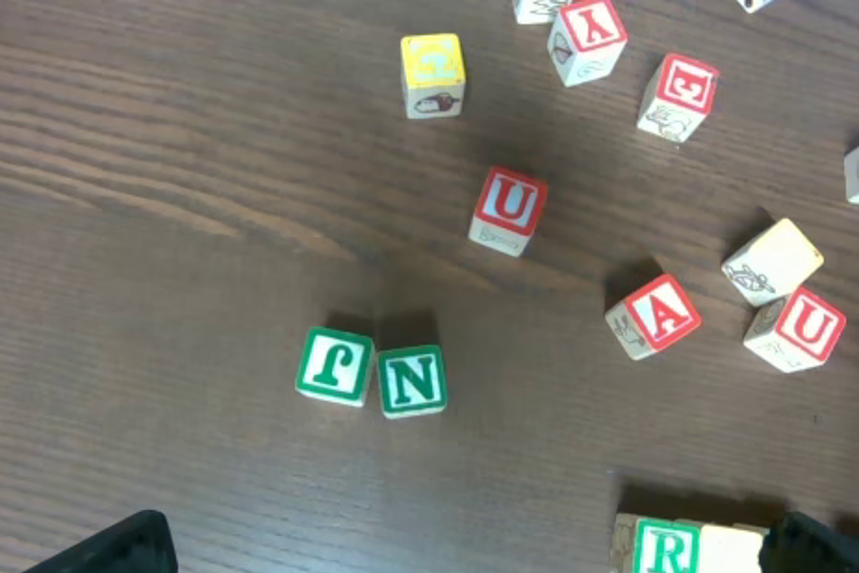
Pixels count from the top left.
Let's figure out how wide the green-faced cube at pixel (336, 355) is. Approx. 1.2 in
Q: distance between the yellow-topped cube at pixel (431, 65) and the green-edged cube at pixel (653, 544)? Approx. 10.0 in
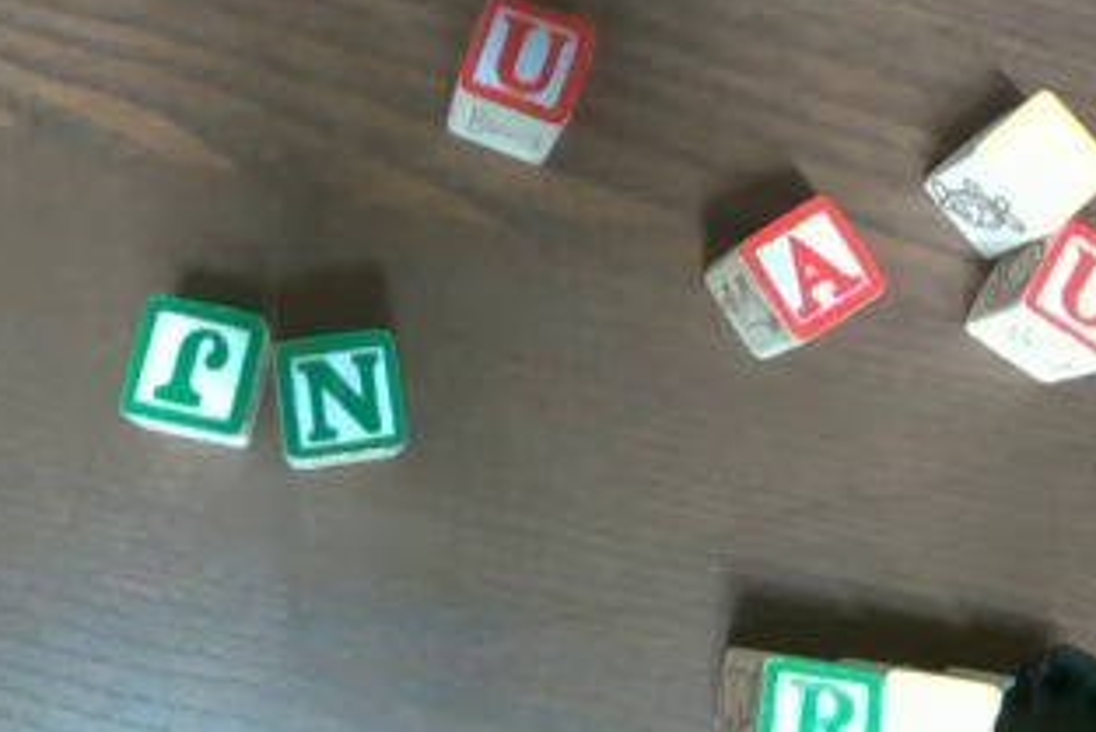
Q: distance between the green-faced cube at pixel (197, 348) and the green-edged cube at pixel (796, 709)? Approx. 6.6 in
